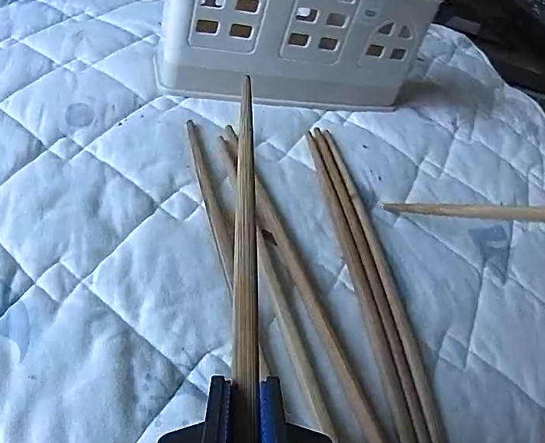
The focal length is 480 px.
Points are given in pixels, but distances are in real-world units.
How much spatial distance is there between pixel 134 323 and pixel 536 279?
0.824 feet

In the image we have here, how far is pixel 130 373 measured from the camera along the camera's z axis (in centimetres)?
17.6

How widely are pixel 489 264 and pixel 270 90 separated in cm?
18.9

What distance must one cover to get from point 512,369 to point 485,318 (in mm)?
33

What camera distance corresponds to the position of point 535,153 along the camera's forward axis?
41.4cm

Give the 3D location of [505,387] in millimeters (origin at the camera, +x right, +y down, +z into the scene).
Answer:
(122, 82, 218)

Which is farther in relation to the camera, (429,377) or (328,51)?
(328,51)

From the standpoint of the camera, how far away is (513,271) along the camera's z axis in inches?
11.23

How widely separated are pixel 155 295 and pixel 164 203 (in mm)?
58

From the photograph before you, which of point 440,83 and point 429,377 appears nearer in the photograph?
point 429,377

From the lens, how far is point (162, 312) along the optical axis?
199 mm

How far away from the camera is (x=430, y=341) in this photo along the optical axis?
8.92 inches

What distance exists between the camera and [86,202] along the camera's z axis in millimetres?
232

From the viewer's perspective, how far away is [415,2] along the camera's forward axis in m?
0.308

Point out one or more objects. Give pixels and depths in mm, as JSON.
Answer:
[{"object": "holder", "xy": [289, 15], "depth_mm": 292}]

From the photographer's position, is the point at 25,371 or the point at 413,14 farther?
the point at 413,14

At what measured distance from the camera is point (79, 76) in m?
0.310

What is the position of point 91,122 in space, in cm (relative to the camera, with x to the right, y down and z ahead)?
(-11.0, -6.2, 27.7)
